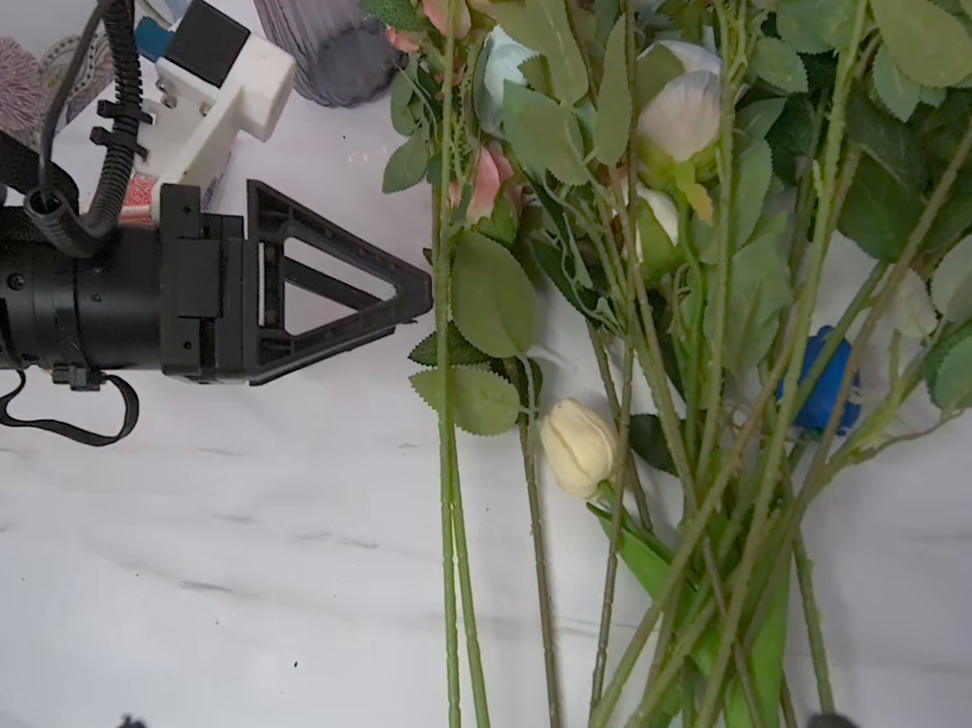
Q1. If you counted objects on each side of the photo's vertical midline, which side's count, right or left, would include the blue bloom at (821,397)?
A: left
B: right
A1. B

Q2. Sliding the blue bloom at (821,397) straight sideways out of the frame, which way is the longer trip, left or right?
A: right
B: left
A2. B

